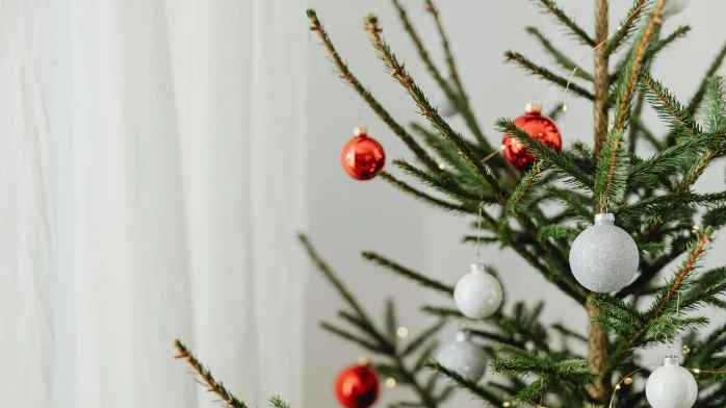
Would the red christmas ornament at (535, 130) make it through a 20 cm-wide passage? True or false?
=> True
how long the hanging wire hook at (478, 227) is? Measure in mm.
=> Roughly 65 mm
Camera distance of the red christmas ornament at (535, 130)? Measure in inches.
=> Roughly 43.4 in
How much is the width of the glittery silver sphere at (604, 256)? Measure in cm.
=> Roughly 8.2 cm
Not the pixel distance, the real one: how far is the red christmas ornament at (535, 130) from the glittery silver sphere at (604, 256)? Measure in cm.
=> Roughly 25.1 cm
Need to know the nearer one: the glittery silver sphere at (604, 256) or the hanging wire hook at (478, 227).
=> The glittery silver sphere
